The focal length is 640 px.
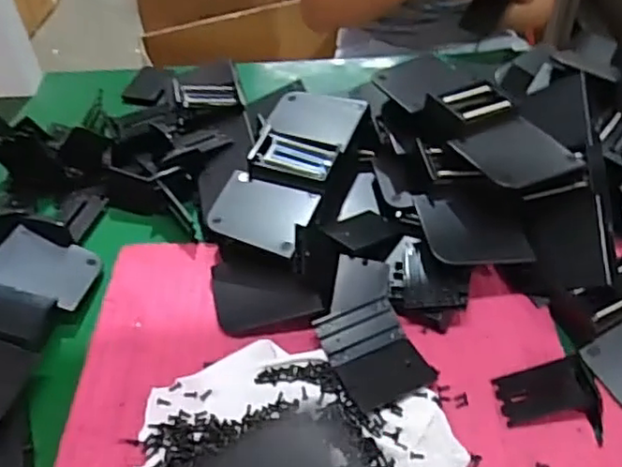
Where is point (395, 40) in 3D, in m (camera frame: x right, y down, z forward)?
(0.132, -0.298, 0.983)

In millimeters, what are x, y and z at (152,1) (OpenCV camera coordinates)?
(-371, -543, 1521)

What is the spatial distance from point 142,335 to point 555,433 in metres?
0.274

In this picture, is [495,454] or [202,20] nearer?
[495,454]

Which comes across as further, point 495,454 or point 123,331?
point 123,331

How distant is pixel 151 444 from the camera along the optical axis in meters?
0.386

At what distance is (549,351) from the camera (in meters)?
0.413

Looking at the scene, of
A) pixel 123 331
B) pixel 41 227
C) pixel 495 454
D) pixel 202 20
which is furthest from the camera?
pixel 202 20

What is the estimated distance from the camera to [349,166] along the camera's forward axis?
19.54 inches

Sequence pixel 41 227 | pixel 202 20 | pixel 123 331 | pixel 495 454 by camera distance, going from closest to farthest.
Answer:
pixel 495 454, pixel 123 331, pixel 41 227, pixel 202 20

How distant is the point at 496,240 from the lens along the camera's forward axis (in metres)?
0.438

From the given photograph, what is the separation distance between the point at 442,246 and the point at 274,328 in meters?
0.128

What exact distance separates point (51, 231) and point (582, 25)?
2016 millimetres

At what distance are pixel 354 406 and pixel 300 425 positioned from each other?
35mm

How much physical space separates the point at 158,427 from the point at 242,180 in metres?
0.183

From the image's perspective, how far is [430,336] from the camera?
0.427 metres

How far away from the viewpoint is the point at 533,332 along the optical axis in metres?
0.424

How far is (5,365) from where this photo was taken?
0.409 m

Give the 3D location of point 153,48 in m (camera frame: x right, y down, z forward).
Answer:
(-0.350, -0.412, 1.444)

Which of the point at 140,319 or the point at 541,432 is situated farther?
the point at 140,319

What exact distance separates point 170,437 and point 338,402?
0.102 meters

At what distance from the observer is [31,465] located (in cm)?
38.4

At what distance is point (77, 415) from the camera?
0.402m
